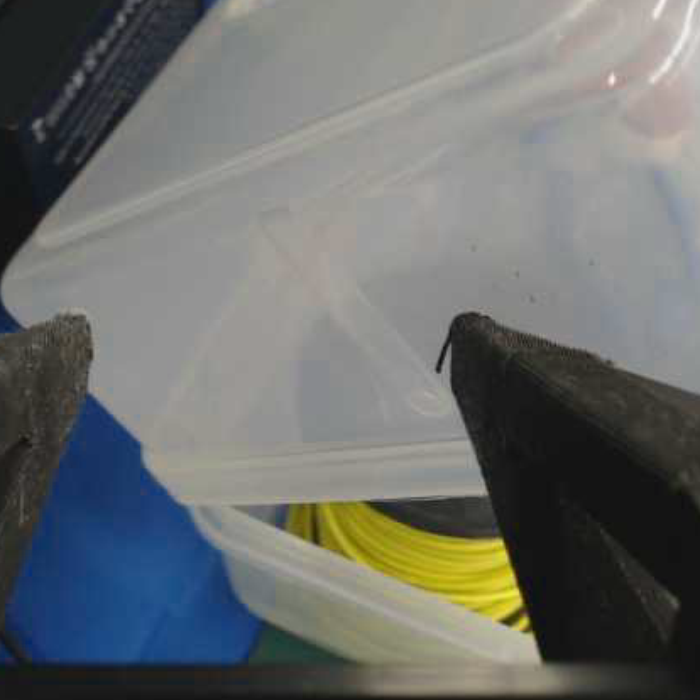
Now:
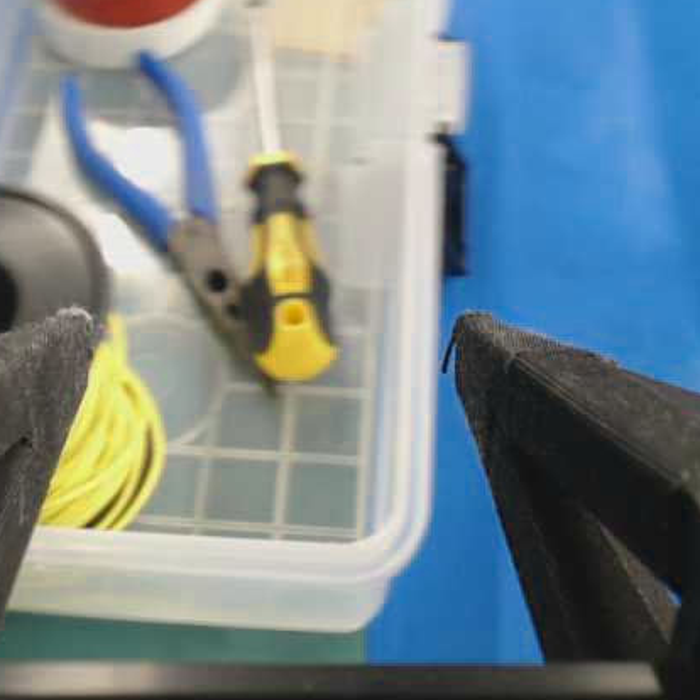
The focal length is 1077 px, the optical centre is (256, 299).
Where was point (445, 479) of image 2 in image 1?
out of view
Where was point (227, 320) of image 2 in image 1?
hidden
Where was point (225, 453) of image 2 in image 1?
hidden
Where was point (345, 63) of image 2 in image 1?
out of view
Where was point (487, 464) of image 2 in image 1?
on the gripper
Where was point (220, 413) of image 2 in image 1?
hidden
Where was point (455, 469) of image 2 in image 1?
out of view
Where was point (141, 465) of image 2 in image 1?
hidden
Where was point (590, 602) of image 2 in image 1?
on the gripper
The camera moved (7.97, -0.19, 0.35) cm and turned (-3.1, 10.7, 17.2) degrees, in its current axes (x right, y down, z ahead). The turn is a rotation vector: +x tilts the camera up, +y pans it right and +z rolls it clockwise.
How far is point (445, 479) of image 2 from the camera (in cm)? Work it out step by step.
In image 1: out of view, so can't triangulate
Estimated depth ≈ 32.8 cm
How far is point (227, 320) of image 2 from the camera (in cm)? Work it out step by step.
In image 1: hidden, so can't triangulate
Estimated depth ≈ 35.1 cm
